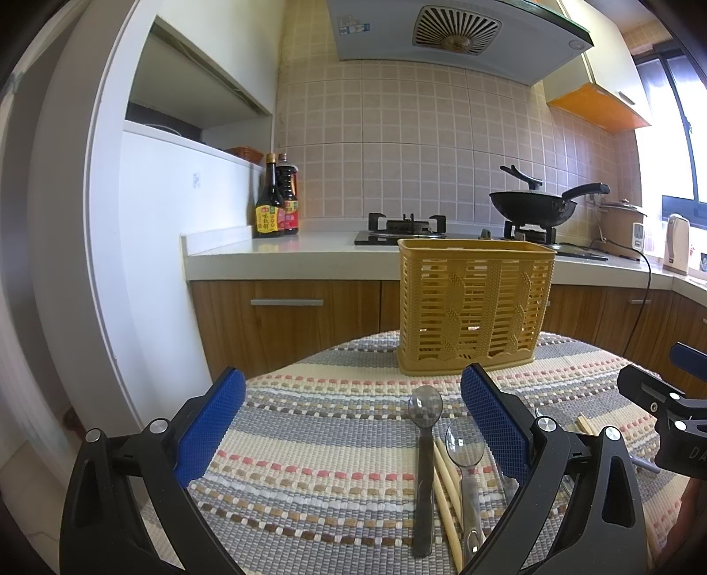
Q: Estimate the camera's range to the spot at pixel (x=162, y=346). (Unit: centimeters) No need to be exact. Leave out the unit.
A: 45
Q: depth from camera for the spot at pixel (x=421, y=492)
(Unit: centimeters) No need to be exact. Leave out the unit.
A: 16
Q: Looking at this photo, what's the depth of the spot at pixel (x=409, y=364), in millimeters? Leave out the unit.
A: 315
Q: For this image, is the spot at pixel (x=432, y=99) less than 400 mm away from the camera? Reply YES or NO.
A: NO.
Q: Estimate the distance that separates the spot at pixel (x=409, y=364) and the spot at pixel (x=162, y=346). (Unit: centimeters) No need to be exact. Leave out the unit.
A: 48
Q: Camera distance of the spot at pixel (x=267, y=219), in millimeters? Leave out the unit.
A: 811
